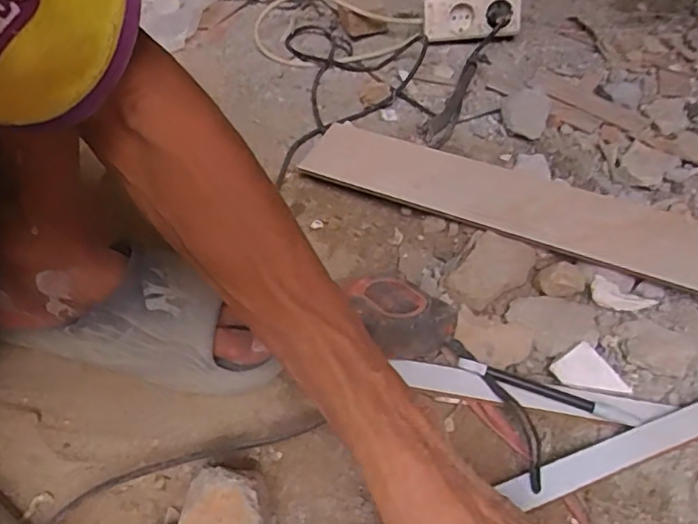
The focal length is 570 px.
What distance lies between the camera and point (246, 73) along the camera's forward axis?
2.663 ft

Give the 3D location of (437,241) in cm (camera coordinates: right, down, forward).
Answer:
(9.3, -2.2, 60.8)

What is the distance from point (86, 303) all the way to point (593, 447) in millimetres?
413

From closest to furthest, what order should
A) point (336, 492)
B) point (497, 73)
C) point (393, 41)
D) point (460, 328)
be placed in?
point (336, 492) → point (460, 328) → point (497, 73) → point (393, 41)

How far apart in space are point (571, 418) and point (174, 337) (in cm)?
33.2

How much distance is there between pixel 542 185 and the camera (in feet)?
2.093

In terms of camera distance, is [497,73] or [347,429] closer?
[347,429]

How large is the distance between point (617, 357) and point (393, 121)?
15.20 inches

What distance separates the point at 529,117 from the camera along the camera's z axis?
71.2cm

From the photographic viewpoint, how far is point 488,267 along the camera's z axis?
0.556m

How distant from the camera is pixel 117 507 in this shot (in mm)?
429

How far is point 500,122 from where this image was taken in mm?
713

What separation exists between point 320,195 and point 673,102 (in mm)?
467

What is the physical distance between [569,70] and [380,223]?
0.385 metres

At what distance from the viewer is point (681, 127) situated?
711 millimetres

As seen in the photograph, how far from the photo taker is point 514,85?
76.3 cm

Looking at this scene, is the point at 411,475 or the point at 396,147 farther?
the point at 396,147

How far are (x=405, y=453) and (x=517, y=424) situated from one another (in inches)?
8.36

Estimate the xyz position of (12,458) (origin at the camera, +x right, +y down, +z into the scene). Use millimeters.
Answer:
(-267, 156, 440)

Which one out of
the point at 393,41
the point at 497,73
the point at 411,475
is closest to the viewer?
the point at 411,475

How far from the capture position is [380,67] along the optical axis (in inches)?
31.93

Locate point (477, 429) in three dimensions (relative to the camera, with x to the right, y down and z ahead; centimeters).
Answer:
(10.5, 13.8, 47.7)

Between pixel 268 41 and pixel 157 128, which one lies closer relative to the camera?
pixel 157 128
